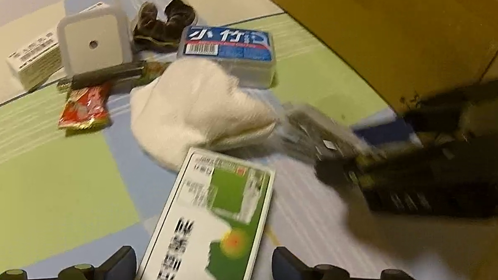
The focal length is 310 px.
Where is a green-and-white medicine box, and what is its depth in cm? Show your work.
Position in the image: (208, 241)
Endpoints: (152, 236), (253, 267)
Span in pixels = √((253 - 152)² + (267 - 236)²) = 106 px
Real span ≈ 5.7 cm
Depth = focal length × real span / span in pixels = 310 × 5.7 / 106 = 16.7 cm
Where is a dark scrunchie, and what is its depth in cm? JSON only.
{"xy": [161, 26], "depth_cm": 27.3}
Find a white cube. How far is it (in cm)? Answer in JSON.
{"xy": [92, 44], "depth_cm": 25.1}
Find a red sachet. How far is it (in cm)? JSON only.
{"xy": [86, 107], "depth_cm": 23.5}
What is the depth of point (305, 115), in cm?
22.1
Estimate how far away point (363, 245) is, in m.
0.195
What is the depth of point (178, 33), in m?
0.281
